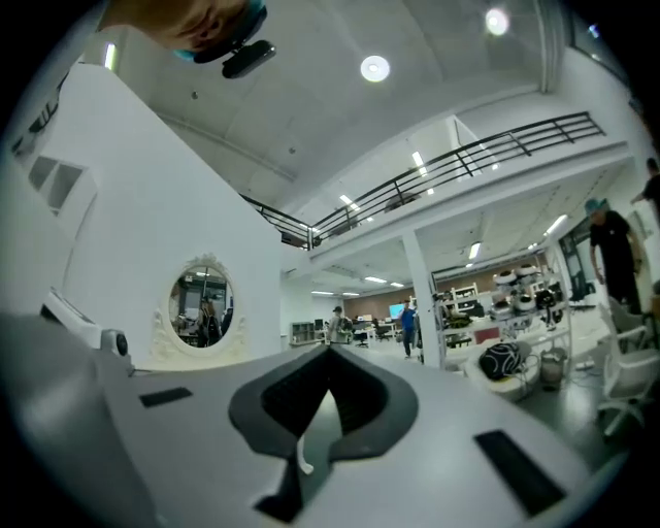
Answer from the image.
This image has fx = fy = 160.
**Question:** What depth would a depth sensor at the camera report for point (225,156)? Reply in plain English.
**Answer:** The camera is 10.9 feet from point (225,156).

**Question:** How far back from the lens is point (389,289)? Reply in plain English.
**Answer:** Approximately 20.8 feet.

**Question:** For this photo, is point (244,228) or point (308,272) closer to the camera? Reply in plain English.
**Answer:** Point (244,228) is in front.

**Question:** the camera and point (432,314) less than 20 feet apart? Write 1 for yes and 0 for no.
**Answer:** 1

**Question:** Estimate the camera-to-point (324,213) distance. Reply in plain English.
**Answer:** It's about 19.1 feet away.

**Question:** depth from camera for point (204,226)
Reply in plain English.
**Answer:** It's about 3.1 feet away.

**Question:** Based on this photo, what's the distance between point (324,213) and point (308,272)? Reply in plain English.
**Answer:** The distance is about 9.5 feet.

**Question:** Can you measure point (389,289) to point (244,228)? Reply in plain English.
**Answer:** approx 20.1 feet

